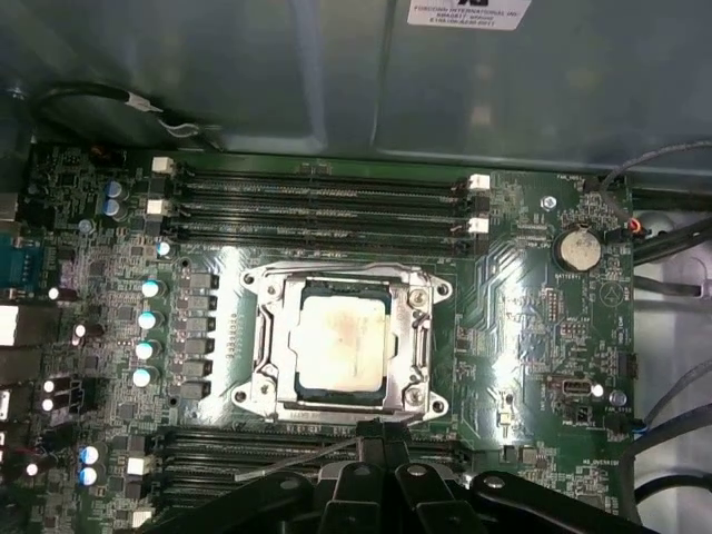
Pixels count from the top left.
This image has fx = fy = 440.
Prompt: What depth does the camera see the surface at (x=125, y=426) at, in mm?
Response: Around 210 mm.

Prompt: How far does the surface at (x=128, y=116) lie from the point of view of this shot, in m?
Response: Around 0.19 m.

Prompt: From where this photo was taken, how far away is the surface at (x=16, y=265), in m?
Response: Around 0.21 m.

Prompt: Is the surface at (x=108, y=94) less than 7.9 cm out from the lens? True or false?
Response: False.

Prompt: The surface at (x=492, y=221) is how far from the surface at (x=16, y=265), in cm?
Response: Around 23 cm.

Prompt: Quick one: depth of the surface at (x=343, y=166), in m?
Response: Around 0.22 m.

